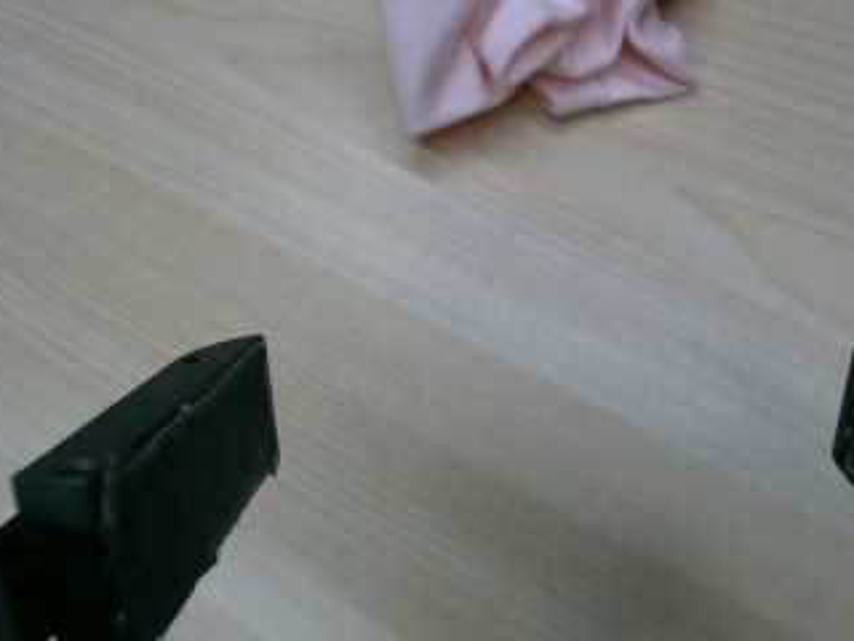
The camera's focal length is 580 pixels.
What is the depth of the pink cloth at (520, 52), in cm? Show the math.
Physical size ~ 8.9 cm
Endpoints: (394, 68), (680, 33)
Size in pixels = sqrt((680 - 394)**2 + (68 - 33)**2) = 288 px
Distance = focal length * physical size / size in pixels = 580 * 8.9 / 288 = 17.9 cm
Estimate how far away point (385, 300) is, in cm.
15.6
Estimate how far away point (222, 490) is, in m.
0.07
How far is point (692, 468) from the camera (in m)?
0.14
